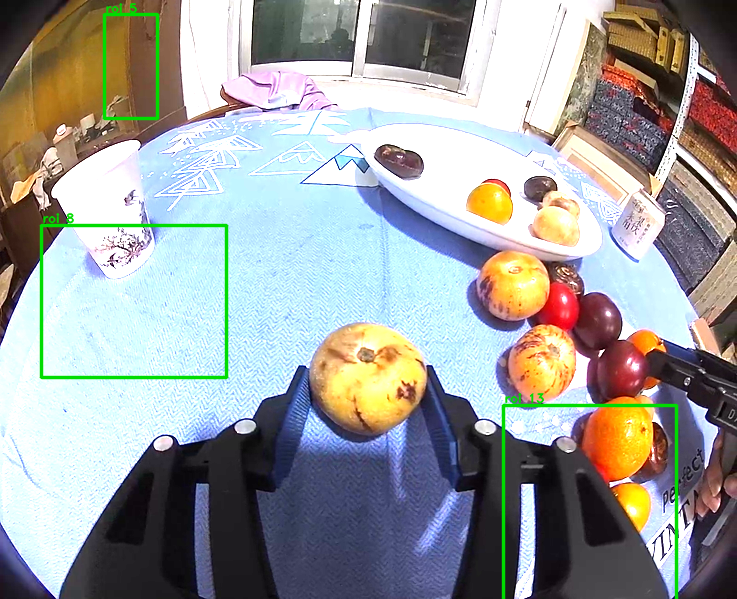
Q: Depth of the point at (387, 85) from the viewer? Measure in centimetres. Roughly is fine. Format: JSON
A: {"estimate_cm": 101}
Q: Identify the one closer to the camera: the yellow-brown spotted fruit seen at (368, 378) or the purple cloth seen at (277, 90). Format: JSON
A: {"estimate": "yellow-brown spotted fruit"}
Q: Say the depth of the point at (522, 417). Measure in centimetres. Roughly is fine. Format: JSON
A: {"estimate_cm": 12}
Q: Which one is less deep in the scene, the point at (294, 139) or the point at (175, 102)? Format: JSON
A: {"estimate": "point at (294, 139)"}
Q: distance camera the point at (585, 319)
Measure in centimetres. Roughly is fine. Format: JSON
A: {"estimate_cm": 14}
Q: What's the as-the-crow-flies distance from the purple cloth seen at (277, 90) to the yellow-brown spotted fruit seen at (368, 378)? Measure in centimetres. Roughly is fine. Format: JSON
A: {"estimate_cm": 104}
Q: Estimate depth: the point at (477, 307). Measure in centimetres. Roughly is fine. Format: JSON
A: {"estimate_cm": 17}
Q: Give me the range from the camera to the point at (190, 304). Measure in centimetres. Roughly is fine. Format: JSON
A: {"estimate_cm": 14}
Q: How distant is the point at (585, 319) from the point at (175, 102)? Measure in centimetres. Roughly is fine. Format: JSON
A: {"estimate_cm": 143}
